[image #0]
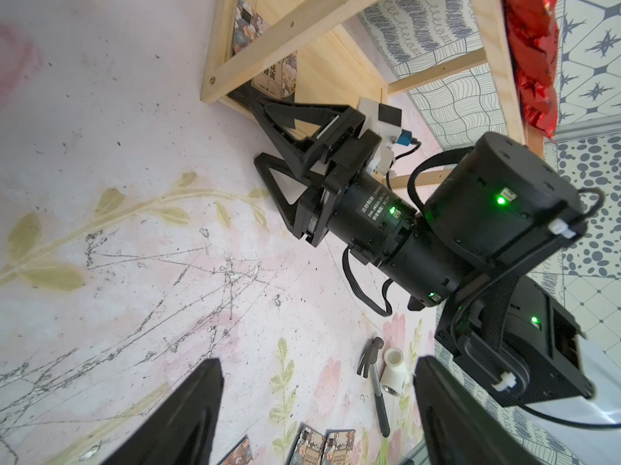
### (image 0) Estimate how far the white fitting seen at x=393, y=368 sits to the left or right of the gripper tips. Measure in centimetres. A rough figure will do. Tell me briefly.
Roughly 13 centimetres to the right.

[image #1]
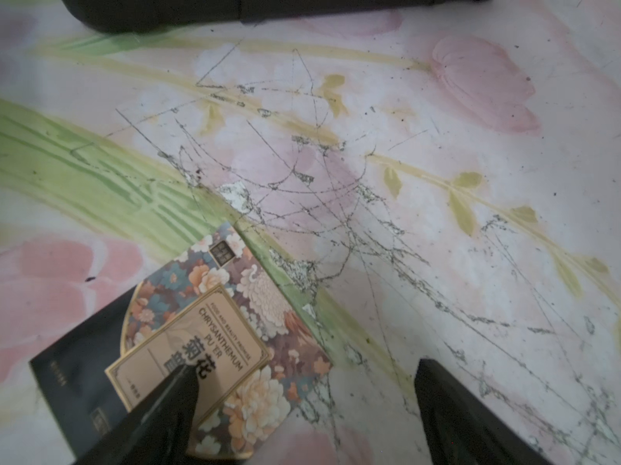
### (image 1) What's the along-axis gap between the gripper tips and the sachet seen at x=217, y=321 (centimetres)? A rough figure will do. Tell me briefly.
2 centimetres more.

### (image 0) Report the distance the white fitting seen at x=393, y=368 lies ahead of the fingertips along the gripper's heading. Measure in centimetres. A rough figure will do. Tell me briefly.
Close to 24 centimetres.

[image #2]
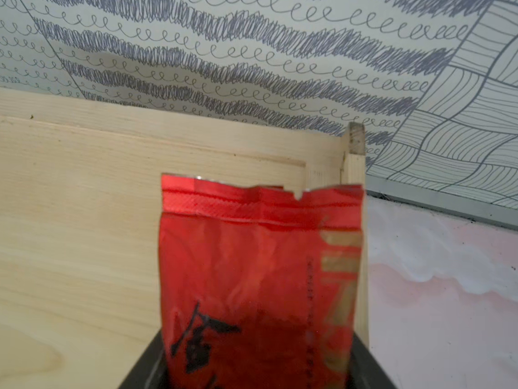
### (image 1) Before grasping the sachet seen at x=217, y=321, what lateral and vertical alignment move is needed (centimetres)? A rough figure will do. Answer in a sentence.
You'd go 4 centimetres to the left and 0 centimetres up.

